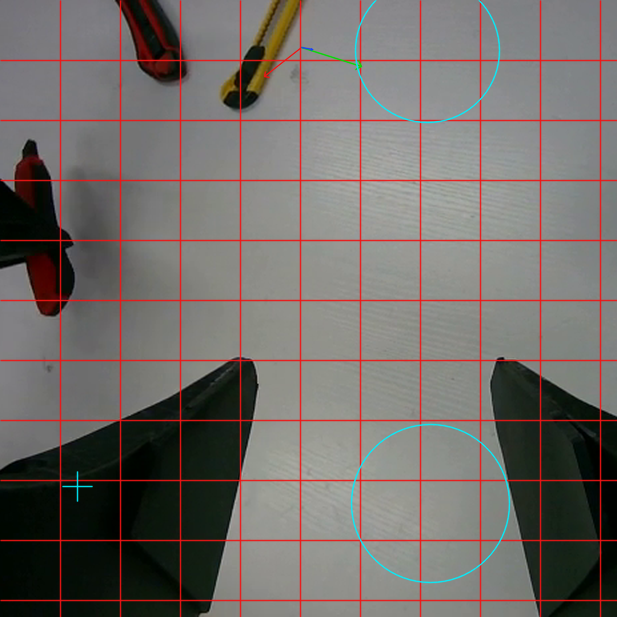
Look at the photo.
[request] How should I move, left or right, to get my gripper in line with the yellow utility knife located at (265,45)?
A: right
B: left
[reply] B: left
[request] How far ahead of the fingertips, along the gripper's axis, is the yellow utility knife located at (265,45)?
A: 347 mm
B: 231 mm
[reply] A: 347 mm
